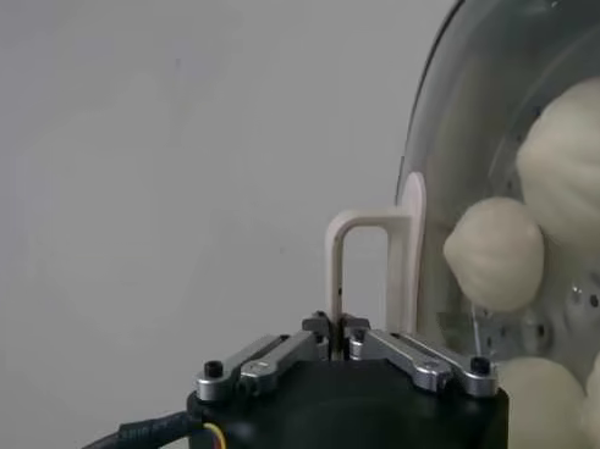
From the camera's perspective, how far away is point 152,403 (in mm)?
584

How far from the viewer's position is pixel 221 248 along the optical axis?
1.750 feet

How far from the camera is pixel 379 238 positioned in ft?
1.726

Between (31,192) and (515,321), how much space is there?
57.3 centimetres

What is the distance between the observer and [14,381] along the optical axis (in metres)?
0.589

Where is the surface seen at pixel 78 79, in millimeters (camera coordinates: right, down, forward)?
(-270, -177, 497)

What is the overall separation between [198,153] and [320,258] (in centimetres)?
20.6

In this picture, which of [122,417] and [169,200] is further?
[122,417]

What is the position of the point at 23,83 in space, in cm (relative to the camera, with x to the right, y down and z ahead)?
(-34.0, -17.4, 50.2)

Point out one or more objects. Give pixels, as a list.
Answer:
- glass lid [493, 147]

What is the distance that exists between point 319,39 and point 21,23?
0.356 meters

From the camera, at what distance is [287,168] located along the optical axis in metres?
0.509

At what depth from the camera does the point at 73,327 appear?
1.862 feet

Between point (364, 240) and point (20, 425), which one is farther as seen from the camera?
point (20, 425)

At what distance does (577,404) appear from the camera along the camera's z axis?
20.3cm

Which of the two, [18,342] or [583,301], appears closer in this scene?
[583,301]

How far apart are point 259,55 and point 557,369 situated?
426mm

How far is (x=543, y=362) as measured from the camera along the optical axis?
0.226m
